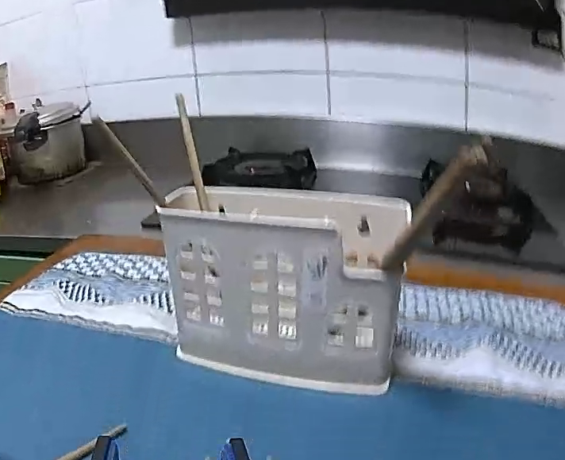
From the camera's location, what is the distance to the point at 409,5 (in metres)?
0.972

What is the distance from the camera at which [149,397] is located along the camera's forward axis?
37.5cm

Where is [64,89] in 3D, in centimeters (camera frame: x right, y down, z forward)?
(-59.4, -42.9, 127.0)

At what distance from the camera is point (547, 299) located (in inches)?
22.42

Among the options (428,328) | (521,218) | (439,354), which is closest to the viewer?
(439,354)

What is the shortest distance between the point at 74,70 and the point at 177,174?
0.468 m

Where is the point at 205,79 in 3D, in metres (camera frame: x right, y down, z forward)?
(-0.178, -0.386, 1.193)

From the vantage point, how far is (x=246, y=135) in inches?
47.22

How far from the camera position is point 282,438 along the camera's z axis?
337 mm

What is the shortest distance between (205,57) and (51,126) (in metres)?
0.418

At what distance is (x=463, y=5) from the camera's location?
94.2 cm

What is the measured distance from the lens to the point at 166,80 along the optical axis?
1.213 meters

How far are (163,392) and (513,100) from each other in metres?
1.040

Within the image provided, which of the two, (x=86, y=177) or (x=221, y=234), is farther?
(x=86, y=177)

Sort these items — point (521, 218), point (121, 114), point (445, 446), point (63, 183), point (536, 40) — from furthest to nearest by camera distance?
point (121, 114)
point (63, 183)
point (536, 40)
point (521, 218)
point (445, 446)

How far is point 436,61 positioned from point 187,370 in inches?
37.35

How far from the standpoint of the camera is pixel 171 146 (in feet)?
4.106

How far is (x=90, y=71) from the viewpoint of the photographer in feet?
4.056

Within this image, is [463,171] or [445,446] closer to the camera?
[463,171]

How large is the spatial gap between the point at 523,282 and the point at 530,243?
0.165 metres

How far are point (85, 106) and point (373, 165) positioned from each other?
751 millimetres

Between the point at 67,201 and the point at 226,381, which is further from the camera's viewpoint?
the point at 67,201

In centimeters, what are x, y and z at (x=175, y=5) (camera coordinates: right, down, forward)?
(-22.1, -54.8, 107.4)
